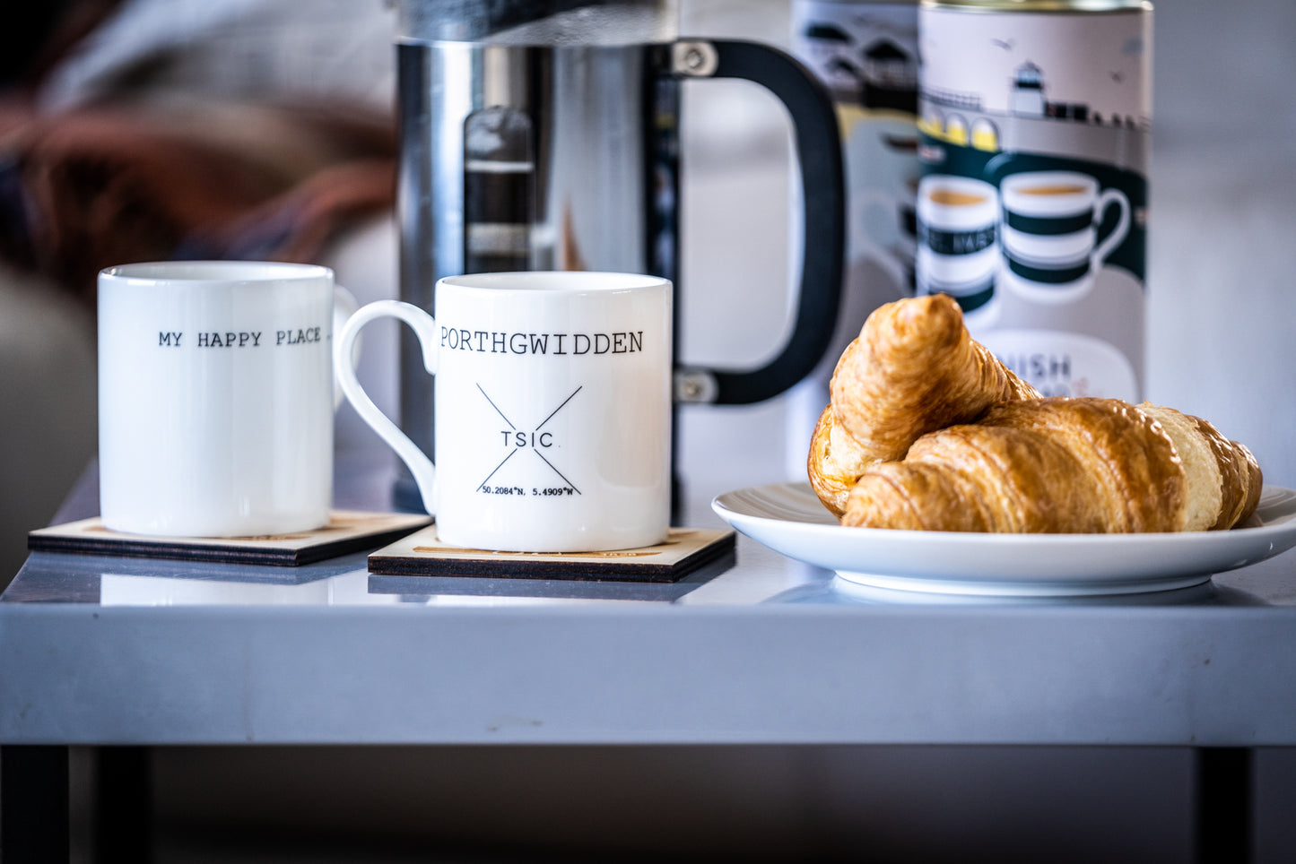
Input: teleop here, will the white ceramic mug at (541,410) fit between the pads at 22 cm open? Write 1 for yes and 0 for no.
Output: 1
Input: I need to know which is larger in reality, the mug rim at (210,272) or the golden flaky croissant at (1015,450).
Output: The golden flaky croissant wins.
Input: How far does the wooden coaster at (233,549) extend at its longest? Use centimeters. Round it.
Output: Best guess, 14 cm.
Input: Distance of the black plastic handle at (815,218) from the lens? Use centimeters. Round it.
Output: It's 88 cm away.
